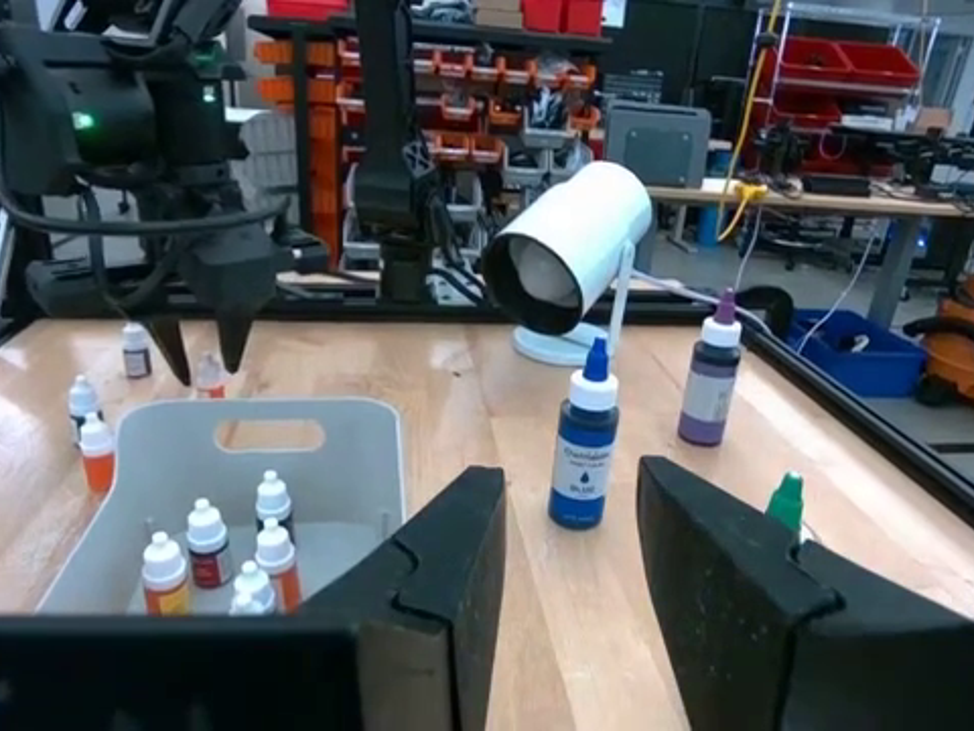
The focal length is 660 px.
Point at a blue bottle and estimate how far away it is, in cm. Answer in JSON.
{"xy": [589, 413], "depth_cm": 35.5}
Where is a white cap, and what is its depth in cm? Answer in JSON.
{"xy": [165, 559], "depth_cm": 28.8}
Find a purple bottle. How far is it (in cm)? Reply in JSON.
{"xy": [711, 384], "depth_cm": 46.1}
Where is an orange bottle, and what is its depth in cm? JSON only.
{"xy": [96, 445], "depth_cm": 37.2}
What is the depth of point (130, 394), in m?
0.486
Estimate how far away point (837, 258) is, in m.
3.584
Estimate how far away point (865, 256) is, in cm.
315.4
